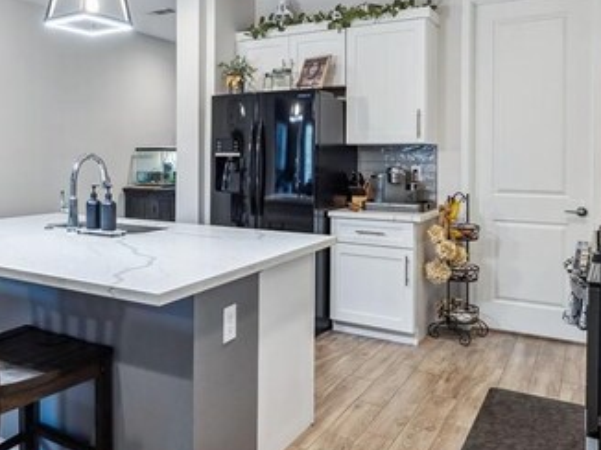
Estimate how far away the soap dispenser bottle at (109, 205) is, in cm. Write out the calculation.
Endpoints: (108, 186), (108, 231)
True size ~ 22.7 cm
Size in pixels = 231 - 186 = 45 px
Focal length ~ 580 px
Depth = focal length * true size / size in pixels = 580 * 22.7 / 45 = 292.6 cm
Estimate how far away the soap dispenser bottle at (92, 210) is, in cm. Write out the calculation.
Endpoints: (93, 184), (92, 230)
True size ~ 23.0 cm
Size in pixels = sqrt((93 - 92)**2 + (230 - 184)**2) = 46 px
Depth = focal length * true size / size in pixels = 580 * 23.0 / 46 = 290.0 cm
